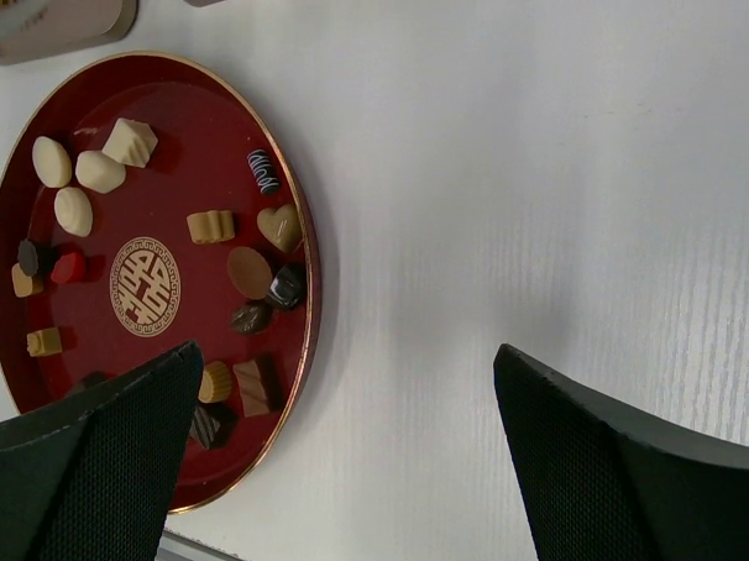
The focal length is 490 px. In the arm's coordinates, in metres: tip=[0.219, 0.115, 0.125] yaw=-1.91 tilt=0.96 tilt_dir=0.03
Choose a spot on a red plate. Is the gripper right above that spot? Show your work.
Red plate: pixel (207, 129)
Where the gripper would land: (448, 330)
Offset right in the picture ≈ -0.155 m
Offset up in the picture ≈ 0.123 m
Picture right, in the arm's axes = (cos(yaw), sin(yaw)) = (cos(-1.91), sin(-1.91)) = (-0.333, -0.943)
Picture up, in the arm's axes = (-sin(yaw), cos(yaw)) = (0.943, -0.333)
Move = offset right × picture right + offset up × picture up = -0.155 × (-0.333, -0.943) + 0.123 × (0.943, -0.333) = (0.168, 0.105) m
Goal = tip + move = (0.219, 0.115) + (0.168, 0.105) = (0.387, 0.220) m
Length of the move = √(0.168² + 0.105²) = 0.198 m
Lined up (within 0.02 m)? 0.198 ≥ 0.02, so no
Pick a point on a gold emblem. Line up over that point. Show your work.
Gold emblem: pixel (143, 278)
Where the gripper would land: (448, 330)
Offset right in the picture ≈ -0.216 m
Offset up in the picture ≈ 0.028 m
Picture right, in the arm's axes = (cos(yaw), sin(yaw)) = (cos(-1.91), sin(-1.91)) = (-0.333, -0.943)
Picture up, in the arm's axes = (-sin(yaw), cos(yaw)) = (0.943, -0.333)
Move = offset right × picture right + offset up × picture up = -0.216 × (-0.333, -0.943) + 0.028 × (0.943, -0.333) = (0.098, 0.194) m
Goal = tip + move = (0.219, 0.115) + (0.098, 0.194) = (0.317, 0.309) m
Length of the move = √(0.098² + 0.194²) = 0.217 m
Lined up already (within 0.02 m)? 0.217 ≥ 0.02, so no
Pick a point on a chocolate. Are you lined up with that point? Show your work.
Chocolate: pixel (250, 320)
Where the gripper would land: (448, 330)
Offset right in the picture ≈ -0.115 m
Offset up in the picture ≈ 0.002 m
Picture right, in the arm's axes = (cos(yaw), sin(yaw)) = (cos(-1.91), sin(-1.91)) = (-0.333, -0.943)
Picture up, in the arm's axes = (-sin(yaw), cos(yaw)) = (0.943, -0.333)
Move = offset right × picture right + offset up × picture up = -0.115 × (-0.333, -0.943) + 0.002 × (0.943, -0.333) = (0.040, 0.108) m
Goal = tip + move = (0.219, 0.115) + (0.040, 0.108) = (0.259, 0.223) m
Length of the move = √(0.040² + 0.108²) = 0.115 m
Lined up (within 0.02 m)? 0.115 ≥ 0.02, so no
